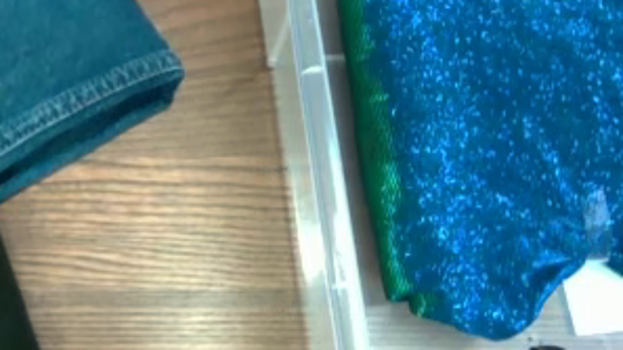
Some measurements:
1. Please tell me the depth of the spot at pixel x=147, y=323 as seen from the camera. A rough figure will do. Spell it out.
Three hundred forty-eight millimetres.
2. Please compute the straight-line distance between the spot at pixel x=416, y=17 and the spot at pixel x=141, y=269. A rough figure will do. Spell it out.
One hundred ninety-seven millimetres.
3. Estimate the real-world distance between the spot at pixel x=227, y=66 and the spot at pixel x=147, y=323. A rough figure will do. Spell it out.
One hundred fifty-five millimetres.
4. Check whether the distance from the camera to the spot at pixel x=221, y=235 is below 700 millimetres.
Yes.
